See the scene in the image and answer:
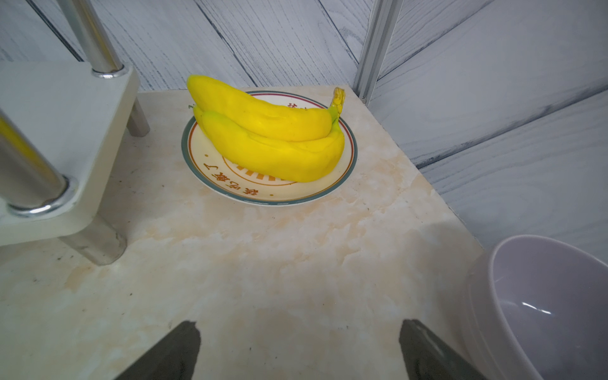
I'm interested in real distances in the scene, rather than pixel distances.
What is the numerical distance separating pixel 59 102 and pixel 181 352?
20.8 centimetres

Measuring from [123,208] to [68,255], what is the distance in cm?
4.6

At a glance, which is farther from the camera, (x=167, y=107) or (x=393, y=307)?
(x=167, y=107)

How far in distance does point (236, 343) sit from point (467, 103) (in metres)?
0.35

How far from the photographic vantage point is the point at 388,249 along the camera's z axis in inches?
7.69

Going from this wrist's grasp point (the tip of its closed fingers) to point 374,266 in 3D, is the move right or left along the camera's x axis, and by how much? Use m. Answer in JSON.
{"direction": "right", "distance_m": 0.063}

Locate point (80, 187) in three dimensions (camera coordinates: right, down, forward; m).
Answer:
(-0.126, -0.007, 0.121)

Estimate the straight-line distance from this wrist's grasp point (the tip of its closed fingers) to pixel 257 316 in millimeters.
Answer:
70

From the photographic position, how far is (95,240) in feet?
0.47

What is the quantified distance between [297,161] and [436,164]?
0.769 ft

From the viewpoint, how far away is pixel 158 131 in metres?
0.25

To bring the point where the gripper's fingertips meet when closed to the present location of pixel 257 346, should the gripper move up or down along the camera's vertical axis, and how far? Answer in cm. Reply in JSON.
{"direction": "down", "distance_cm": 4.0}

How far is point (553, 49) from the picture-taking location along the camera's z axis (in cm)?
19.8

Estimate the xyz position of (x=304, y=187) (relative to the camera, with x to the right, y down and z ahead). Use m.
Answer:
(0.004, -0.011, 0.206)

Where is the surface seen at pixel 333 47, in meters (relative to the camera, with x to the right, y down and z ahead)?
(0.058, -0.245, 0.368)

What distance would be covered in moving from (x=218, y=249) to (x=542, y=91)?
334 mm

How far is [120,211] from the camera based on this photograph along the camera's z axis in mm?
186

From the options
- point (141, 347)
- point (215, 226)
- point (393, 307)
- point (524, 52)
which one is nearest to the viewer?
point (141, 347)

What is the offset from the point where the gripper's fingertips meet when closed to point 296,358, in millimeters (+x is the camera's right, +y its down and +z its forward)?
(-3, 47, 45)

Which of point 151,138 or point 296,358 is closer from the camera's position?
point 296,358

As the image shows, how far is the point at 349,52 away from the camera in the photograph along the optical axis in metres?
0.38

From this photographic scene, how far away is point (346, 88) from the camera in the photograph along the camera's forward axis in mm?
384

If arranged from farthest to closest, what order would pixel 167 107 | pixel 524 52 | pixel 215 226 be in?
pixel 167 107 → pixel 524 52 → pixel 215 226

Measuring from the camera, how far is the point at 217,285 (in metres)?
0.16

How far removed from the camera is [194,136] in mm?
226

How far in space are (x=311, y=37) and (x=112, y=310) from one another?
408mm

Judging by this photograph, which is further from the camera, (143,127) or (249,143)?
(143,127)
